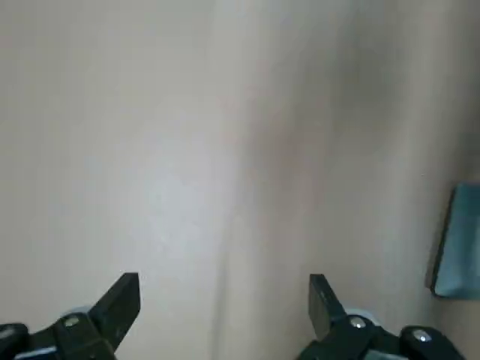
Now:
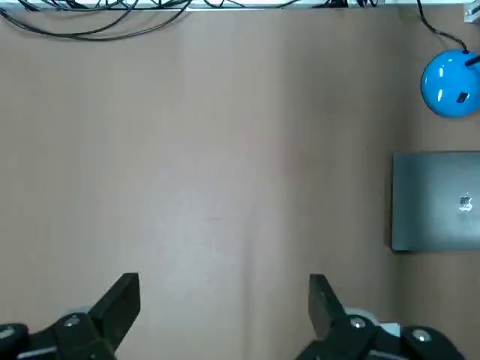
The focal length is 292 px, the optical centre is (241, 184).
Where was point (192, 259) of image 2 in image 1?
[197, 282]
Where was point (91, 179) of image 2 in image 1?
[78, 170]
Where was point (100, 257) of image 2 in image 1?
[83, 267]
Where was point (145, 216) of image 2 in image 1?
[144, 224]
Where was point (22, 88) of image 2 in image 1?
out of view
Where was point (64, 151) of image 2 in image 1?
[44, 129]
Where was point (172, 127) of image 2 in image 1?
[191, 116]
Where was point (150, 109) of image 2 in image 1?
[164, 88]
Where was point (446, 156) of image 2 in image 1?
out of view
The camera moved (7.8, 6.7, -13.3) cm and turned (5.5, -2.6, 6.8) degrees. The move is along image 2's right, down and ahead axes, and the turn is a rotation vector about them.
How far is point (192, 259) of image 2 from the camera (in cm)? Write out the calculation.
Same point in image 1: (197, 282)
Lens distortion: small
With the camera's turn undone = (197, 282) rotated by (-5.5, 2.6, -6.8) degrees = (223, 318)
Shift in y = 318 - 259 = 59 px
Pixels from centre = 318 - 184 = 134 px
Depth = (focal length * move down - pixels from centre * move ahead) / shift = (292 * 6.7 - 134 * (-13.3)) / 59 = (1956.4 - (-1782.2)) / 59 = 3738.6 / 59 = 63.4 cm
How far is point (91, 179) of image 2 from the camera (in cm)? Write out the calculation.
Same point in image 1: (78, 170)
Lens distortion: small
With the camera's turn undone = (78, 170) rotated by (-5.5, 2.6, -6.8) degrees = (96, 216)
Shift in y = 216 - 179 = 37 px
Pixels from centre = 216 - 184 = 32 px
Depth = (focal length * move down - pixels from centre * move ahead) / shift = (292 * 6.7 - 32 * (-13.3)) / 37 = (1956.4 - (-425.6)) / 37 = 2382 / 37 = 64.4 cm
